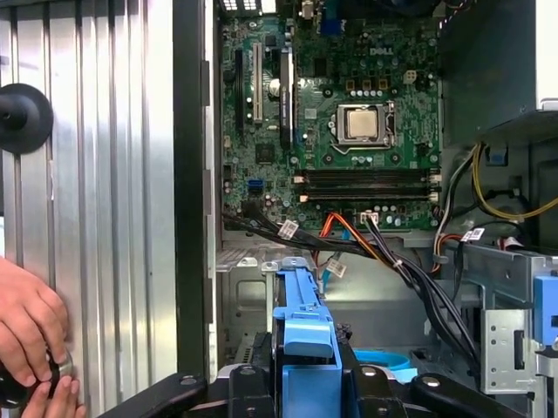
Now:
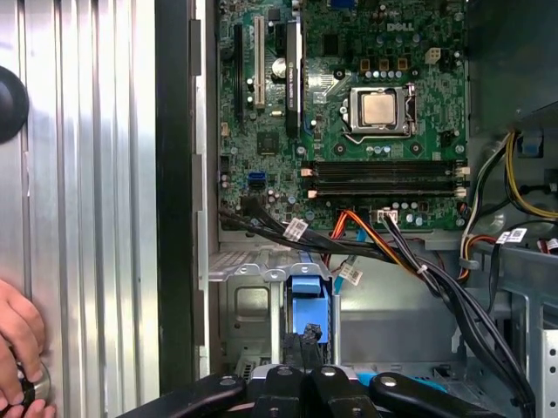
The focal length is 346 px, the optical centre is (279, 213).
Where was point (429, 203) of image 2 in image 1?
[406, 206]
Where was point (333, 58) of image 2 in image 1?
[322, 79]
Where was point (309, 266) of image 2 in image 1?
[298, 260]
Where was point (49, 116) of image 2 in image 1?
[71, 129]
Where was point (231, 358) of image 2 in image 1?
[233, 343]
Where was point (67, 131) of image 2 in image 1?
[87, 142]
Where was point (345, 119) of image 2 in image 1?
[333, 133]
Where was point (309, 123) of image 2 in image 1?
[302, 136]
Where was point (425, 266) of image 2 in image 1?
[400, 261]
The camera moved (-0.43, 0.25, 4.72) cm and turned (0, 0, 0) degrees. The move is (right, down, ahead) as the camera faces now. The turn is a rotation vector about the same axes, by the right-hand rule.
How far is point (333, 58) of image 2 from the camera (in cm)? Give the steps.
In image 1: (322, 79)
Lens distortion: small
With the camera's turn undone = (322, 79) rotated by (0, 0, 0) degrees = (322, 79)
Disparity in y = 79 - 58 = 21 px
Pixels from centre = 79 - 213 = -134 px
Depth = (focal length × move down - pixels from centre × move ahead) / disparity = (346 × 0.25 - (-134) × 4.72) / 21 = (86.5 - (-632.48)) / 21 = 718.98 / 21 = 34.2 cm
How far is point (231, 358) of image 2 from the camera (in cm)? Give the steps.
In image 1: (233, 343)
Lens distortion: small
With the camera's turn undone = (233, 343) rotated by (0, 0, 0) degrees = (233, 343)
Disparity in y = 343 - 358 = -15 px
Pixels from centre = 343 - 213 = 130 px
Depth = (focal length × move down - pixels from centre × move ahead) / disparity = (346 × 0.25 - 130 × 4.72) / (-15) = (86.5 - 613.6) / (-15) = -527.1 / (-15) = 35.1 cm
